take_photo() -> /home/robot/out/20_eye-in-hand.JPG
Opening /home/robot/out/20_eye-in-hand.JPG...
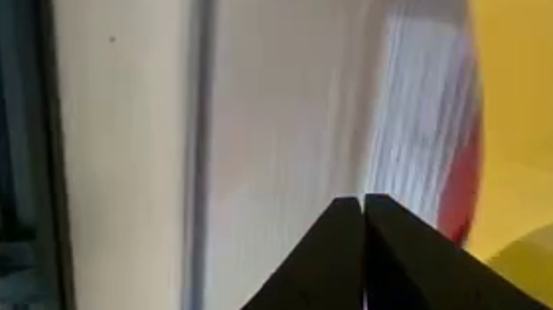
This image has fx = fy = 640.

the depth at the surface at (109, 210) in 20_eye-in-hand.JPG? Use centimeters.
23.2
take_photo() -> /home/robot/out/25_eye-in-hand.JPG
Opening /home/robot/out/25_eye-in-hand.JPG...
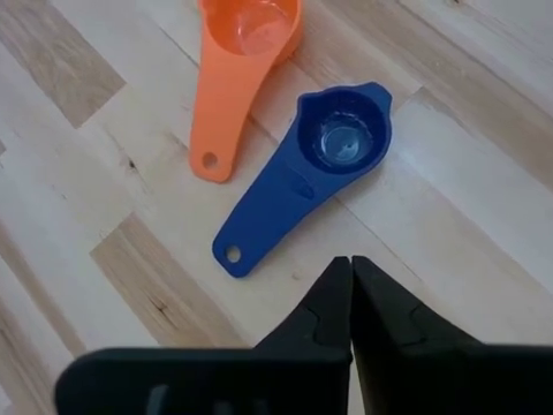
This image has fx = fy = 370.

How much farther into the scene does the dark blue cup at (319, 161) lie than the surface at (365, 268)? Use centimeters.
11.9
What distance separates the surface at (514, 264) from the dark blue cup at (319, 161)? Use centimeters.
12.0
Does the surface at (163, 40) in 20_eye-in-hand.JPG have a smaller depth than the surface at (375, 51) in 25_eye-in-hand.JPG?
yes
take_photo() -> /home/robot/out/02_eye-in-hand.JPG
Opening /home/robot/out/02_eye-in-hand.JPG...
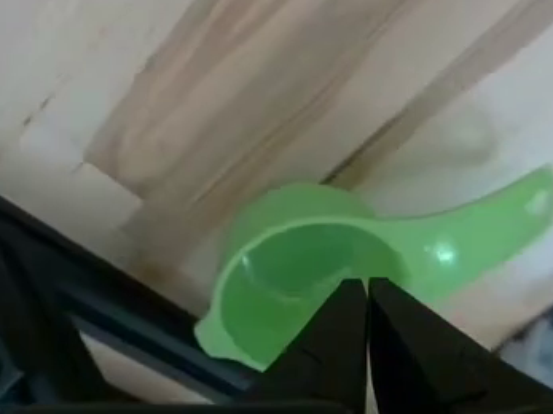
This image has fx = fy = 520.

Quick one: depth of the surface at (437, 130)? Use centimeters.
20.0
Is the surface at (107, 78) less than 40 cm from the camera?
yes
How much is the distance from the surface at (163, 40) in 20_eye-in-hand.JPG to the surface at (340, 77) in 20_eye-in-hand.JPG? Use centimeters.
5.6
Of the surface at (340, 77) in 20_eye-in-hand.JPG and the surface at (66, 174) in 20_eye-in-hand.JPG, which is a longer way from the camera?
surface at (66, 174) in 20_eye-in-hand.JPG
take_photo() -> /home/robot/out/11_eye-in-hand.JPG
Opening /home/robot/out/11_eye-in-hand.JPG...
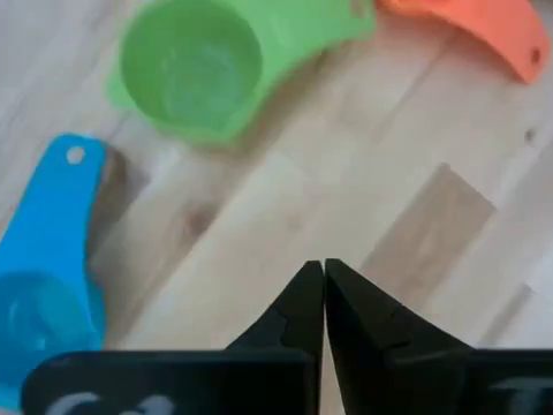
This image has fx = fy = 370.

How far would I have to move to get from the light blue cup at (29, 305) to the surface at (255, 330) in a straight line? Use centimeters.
19.5
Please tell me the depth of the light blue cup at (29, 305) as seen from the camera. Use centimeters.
20.5
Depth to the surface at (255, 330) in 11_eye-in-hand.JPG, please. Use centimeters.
6.5
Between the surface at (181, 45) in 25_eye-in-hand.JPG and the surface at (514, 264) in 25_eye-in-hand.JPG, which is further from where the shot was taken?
surface at (181, 45) in 25_eye-in-hand.JPG
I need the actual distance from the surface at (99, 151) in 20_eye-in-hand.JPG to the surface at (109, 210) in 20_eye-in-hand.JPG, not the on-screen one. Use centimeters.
2.3
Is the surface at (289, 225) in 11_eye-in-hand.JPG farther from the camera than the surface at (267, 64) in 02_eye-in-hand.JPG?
yes
